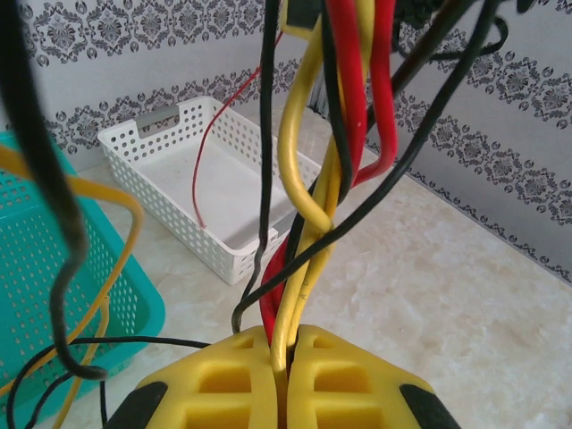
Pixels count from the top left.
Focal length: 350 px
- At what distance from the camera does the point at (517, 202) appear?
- 61.9 cm.
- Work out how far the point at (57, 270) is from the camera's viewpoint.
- 42.8 cm.
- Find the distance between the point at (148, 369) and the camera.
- 36.7 cm.
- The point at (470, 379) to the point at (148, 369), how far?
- 36.8 cm.
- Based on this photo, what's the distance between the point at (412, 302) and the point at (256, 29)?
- 51.9 cm.
